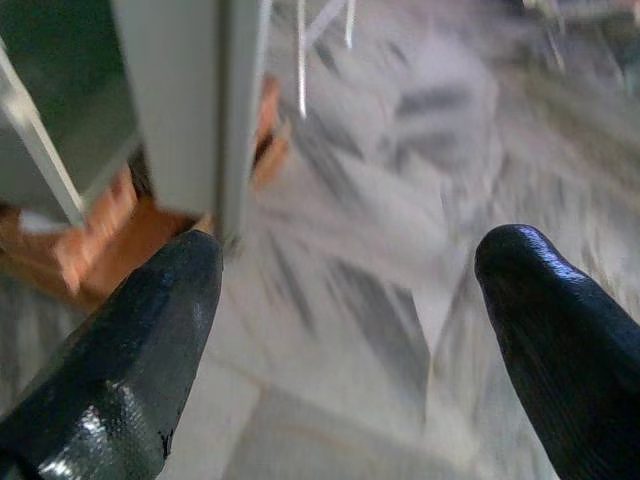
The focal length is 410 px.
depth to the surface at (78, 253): 0.675 metres
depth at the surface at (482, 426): 0.841 metres
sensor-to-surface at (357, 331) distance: 0.878 metres
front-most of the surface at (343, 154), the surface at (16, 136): The surface at (16, 136)
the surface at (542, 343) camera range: 0.074 metres
